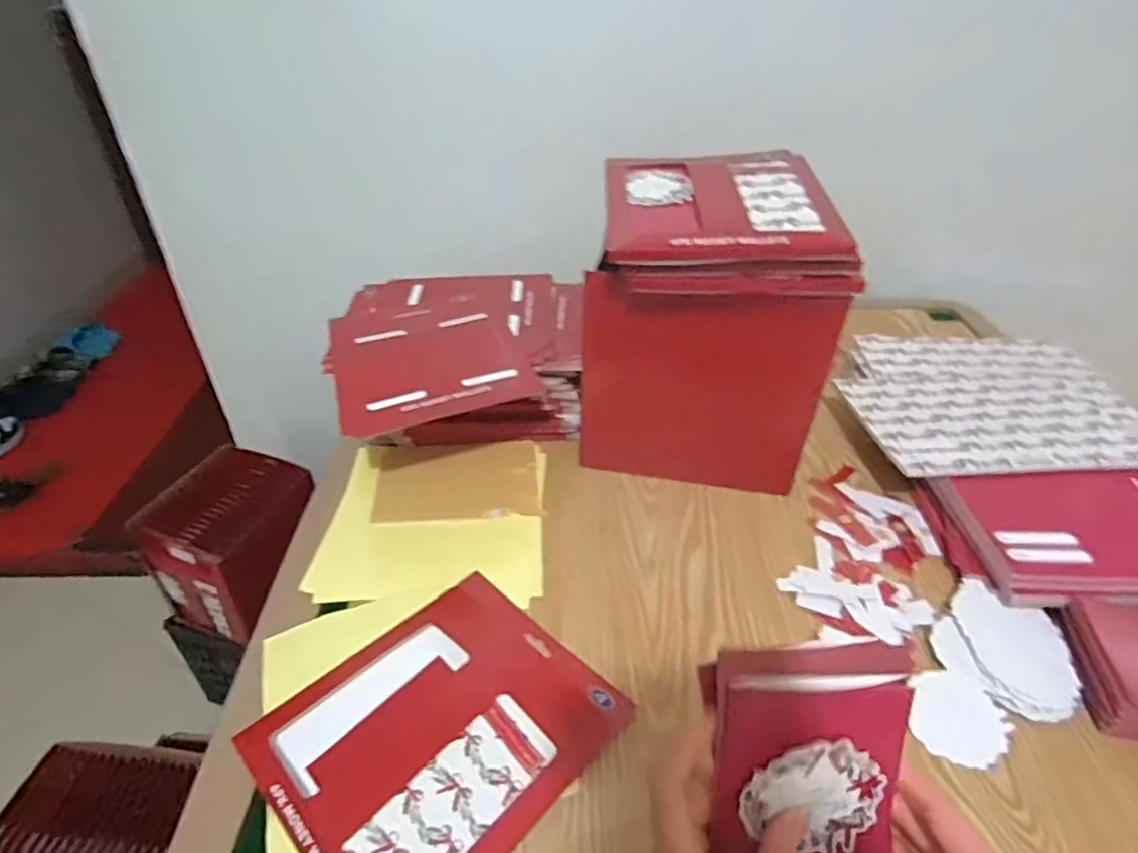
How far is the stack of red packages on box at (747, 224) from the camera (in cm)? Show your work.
Endpoints: (597, 267), (863, 267)
True span ~ 24.4 cm
Span in the image = 863 - 597 = 266 px
Focal length ~ 640 px
Depth = focal length * true span / span in the image = 640 * 24.4 / 266 = 58.7 cm
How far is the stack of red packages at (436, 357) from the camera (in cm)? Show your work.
Endpoints: (322, 364), (579, 352)
True span ~ 30.8 cm
Span in the image = sqrt((579 - 322)**2 + (364 - 352)**2) = 257 px
Depth = focal length * true span / span in the image = 640 * 30.8 / 257 = 76.7 cm
